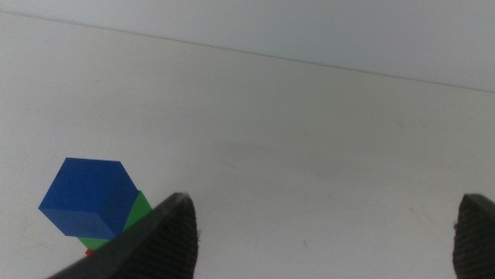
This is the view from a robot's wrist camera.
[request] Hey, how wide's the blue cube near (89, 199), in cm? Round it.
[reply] The breadth of the blue cube near (89, 199) is about 7 cm.
